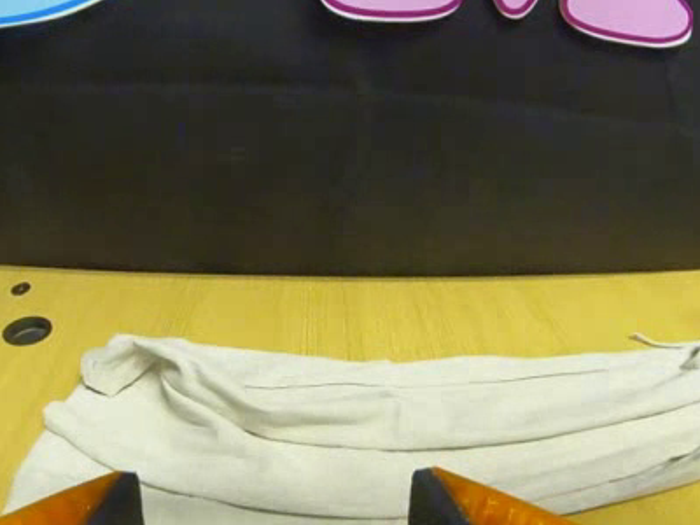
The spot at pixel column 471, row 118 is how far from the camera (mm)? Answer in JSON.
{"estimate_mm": 477}
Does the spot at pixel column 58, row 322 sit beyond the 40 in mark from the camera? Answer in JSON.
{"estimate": false}
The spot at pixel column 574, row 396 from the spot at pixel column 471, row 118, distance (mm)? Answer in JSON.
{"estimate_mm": 293}
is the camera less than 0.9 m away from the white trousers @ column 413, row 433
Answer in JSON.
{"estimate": true}
